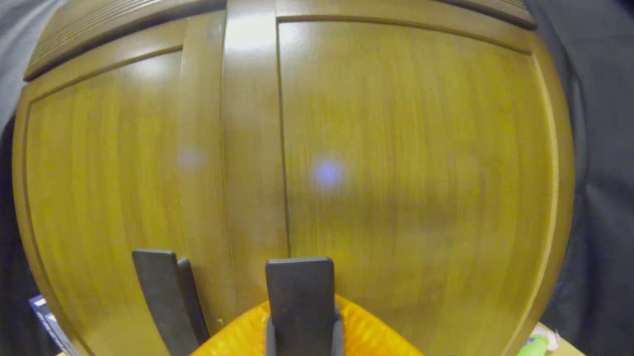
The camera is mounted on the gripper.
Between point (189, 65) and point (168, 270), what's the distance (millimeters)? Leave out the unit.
145
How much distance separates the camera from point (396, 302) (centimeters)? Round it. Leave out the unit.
15
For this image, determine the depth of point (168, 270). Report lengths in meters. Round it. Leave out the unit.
0.12
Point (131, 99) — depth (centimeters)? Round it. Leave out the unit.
15
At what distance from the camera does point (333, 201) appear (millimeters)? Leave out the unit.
145
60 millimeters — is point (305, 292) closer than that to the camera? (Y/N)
N
